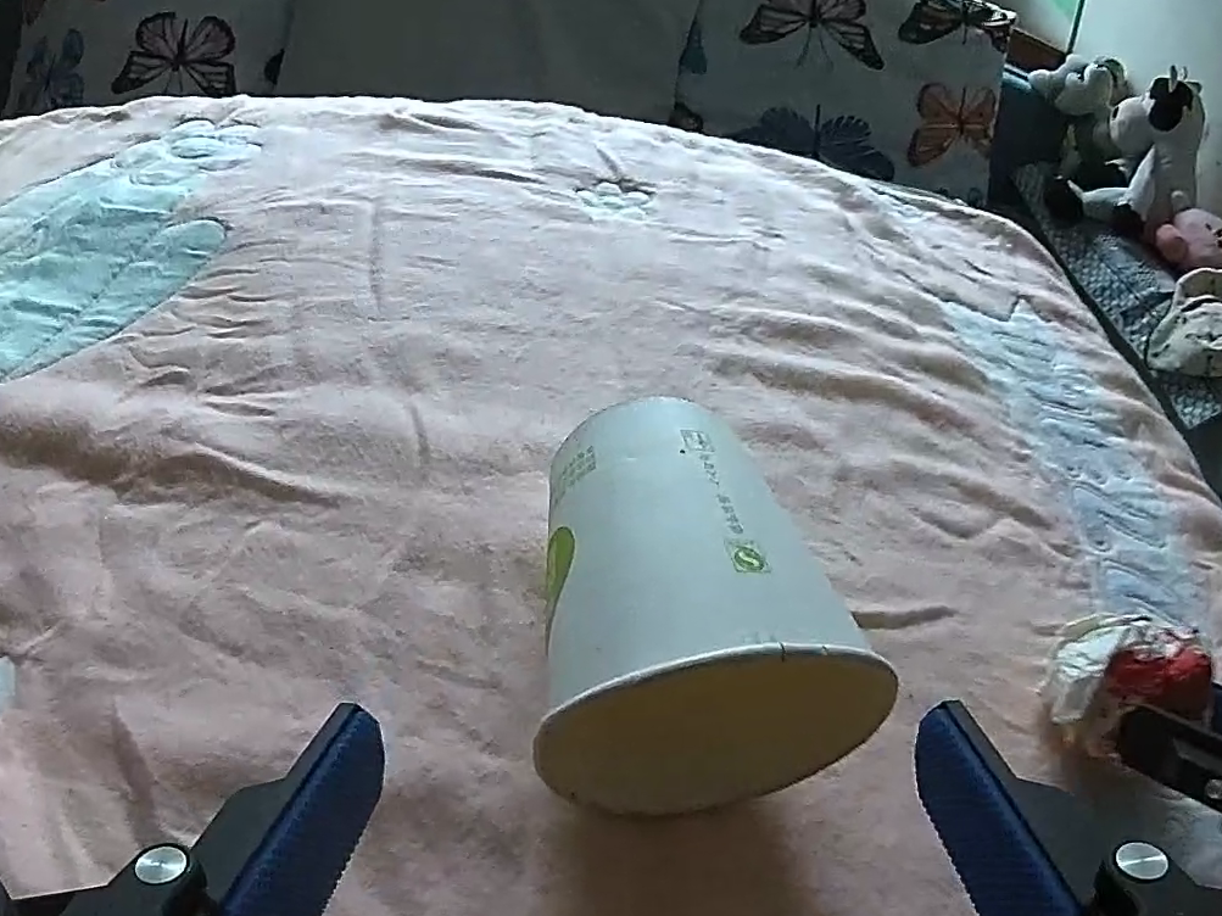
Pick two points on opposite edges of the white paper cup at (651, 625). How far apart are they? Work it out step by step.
Real size ≈ 9.0 cm
Endpoints: (551, 476), (764, 792)
Size in pixels = √((764 − 551)² + (792 − 476)²) = 381 px
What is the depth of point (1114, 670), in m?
0.179
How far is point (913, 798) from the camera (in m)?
0.180
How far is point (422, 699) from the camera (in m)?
0.172
